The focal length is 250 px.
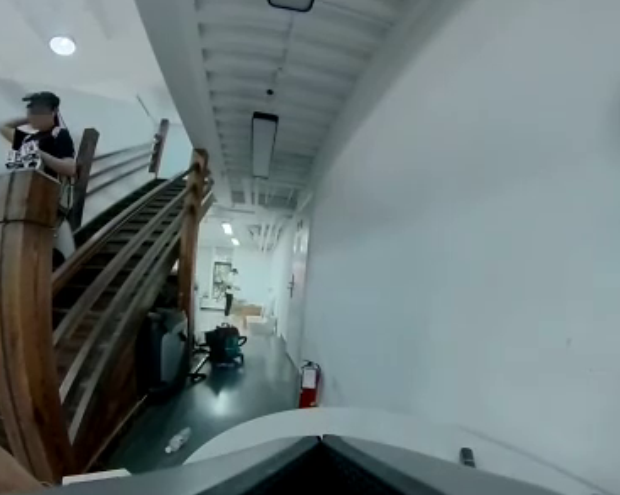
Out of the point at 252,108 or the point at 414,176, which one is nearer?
the point at 414,176

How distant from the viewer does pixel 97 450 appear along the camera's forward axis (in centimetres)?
81.6

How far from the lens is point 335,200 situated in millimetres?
2066

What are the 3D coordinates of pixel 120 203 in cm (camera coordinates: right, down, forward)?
(-258.2, -72.1, 318.3)

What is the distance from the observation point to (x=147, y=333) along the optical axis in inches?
63.93

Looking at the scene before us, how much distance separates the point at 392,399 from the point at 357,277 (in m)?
0.706

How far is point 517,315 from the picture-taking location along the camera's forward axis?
439 mm

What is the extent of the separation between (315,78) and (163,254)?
74.09 inches

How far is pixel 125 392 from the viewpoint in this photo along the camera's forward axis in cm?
125.5

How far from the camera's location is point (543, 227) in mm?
421

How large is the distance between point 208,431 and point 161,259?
1448 mm

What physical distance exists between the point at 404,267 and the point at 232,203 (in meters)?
3.623

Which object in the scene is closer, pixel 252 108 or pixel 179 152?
pixel 252 108

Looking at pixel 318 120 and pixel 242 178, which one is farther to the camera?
pixel 242 178

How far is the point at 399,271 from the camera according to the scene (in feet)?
3.186

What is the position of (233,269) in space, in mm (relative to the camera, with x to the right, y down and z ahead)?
(-1264, 336, 4187)

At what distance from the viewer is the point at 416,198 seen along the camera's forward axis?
0.932m
